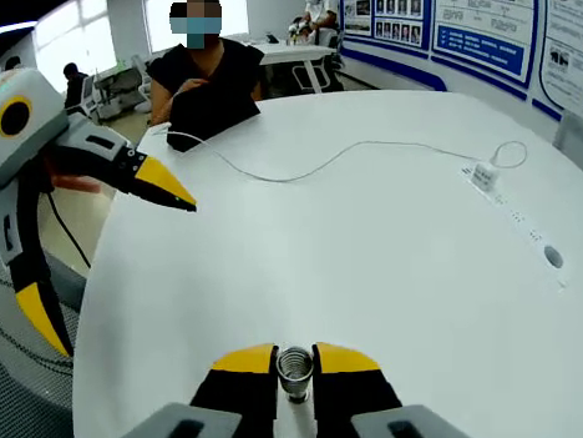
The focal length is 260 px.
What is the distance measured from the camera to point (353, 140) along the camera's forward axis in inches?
18.21

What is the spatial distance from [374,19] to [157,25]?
331.8 cm

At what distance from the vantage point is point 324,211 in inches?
12.58

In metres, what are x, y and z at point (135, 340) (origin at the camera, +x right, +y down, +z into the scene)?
(-0.150, 0.115, 0.200)

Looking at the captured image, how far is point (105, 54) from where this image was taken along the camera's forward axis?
291.4 centimetres

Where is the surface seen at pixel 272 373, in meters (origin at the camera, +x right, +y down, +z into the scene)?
(-0.007, 0.053, 0.079)

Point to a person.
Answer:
[206,81]

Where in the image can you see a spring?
(293, 368)

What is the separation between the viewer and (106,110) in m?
3.23

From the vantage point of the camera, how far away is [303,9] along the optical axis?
3.36 meters

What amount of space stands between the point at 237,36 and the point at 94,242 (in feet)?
12.36

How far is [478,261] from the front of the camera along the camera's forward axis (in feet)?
0.79

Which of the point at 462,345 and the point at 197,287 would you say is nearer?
the point at 462,345

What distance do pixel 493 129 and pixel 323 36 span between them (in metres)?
2.20

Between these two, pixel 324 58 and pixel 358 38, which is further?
pixel 358 38

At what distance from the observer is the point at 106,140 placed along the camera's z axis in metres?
0.15

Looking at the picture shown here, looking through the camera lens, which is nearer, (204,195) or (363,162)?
(204,195)

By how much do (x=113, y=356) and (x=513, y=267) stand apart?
17.48 inches

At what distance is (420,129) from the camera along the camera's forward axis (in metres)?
0.51
